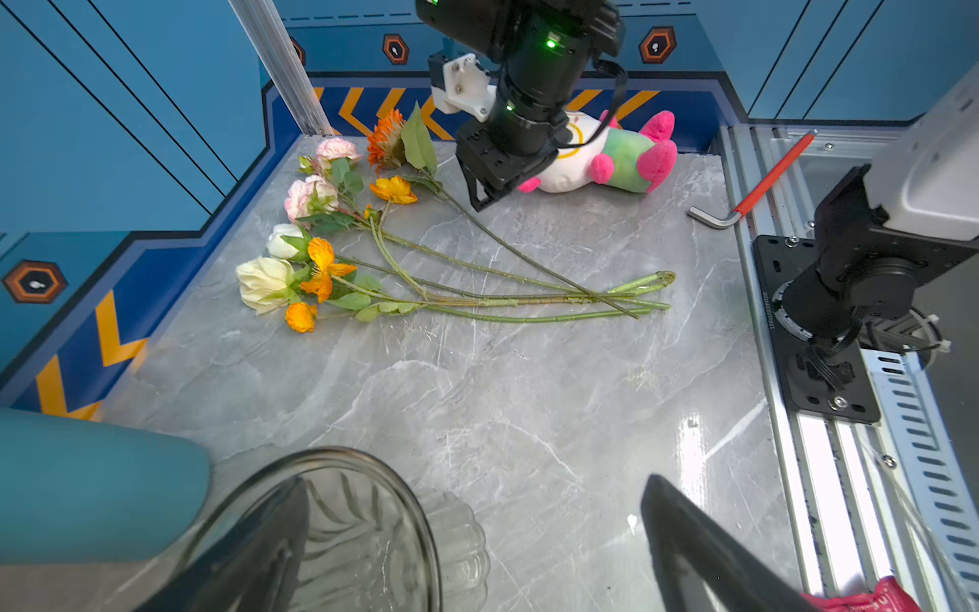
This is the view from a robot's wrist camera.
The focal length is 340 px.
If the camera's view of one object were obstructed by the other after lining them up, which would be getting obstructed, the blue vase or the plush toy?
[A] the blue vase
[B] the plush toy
[B] the plush toy
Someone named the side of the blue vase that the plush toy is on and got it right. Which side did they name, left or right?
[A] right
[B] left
[A] right
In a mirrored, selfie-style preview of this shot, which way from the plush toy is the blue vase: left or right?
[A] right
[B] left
[A] right
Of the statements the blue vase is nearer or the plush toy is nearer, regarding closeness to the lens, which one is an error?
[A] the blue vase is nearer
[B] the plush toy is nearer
[B] the plush toy is nearer
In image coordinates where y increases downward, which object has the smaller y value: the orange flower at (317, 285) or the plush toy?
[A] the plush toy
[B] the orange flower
[A] the plush toy
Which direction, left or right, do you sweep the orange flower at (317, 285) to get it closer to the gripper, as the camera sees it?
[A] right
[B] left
[A] right
